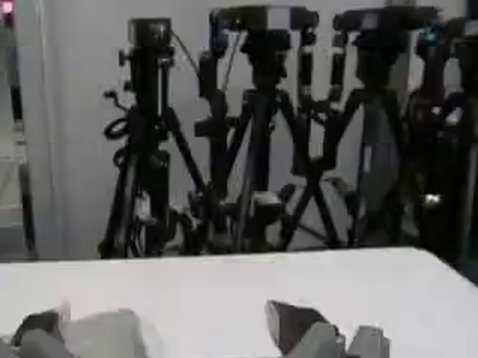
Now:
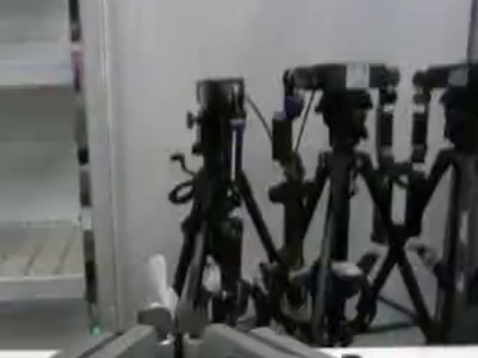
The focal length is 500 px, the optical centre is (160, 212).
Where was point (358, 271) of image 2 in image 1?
[278, 200]
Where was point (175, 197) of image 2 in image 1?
[110, 133]
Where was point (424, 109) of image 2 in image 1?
[342, 50]
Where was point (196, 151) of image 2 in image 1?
[128, 88]
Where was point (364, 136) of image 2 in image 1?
[284, 75]
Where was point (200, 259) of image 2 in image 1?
[132, 190]
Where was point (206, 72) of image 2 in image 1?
[138, 12]
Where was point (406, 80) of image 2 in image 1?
[326, 23]
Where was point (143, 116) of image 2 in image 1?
[79, 53]
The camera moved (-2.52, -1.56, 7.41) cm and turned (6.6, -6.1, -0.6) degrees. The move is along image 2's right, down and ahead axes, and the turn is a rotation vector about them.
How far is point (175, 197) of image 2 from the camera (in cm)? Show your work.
Match in image 1: (110, 133)
Lens distortion: small
Corrected for the turn = (110, 133) rotated by (-6.6, 6.1, 0.6) degrees = (164, 191)
Disparity in x = 164 - 175 = -11 px
Pixels from centre = 164 - 160 = 4 px
Depth = (focal length * move right - pixels from centre * move ahead) / disparity = (500 * (-2.52) - 4 * 7.41) / (-11) = (-1260 - 29.64) / (-11) = -1289.64 / (-11) = 117.2 cm
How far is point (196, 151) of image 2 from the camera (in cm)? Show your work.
Match in image 1: (128, 88)
Lens distortion: small
Corrected for the turn = (128, 88) rotated by (-6.6, 6.1, 0.6) degrees = (182, 148)
Disparity in x = 182 - 196 = -14 px
Pixels from centre = 182 - 160 = 22 px
Depth = (focal length * move right - pixels from centre * move ahead) / disparity = (500 * (-2.52) - 22 * 7.41) / (-14) = (-1260 - 163.02) / (-14) = -1423.02 / (-14) = 101.6 cm
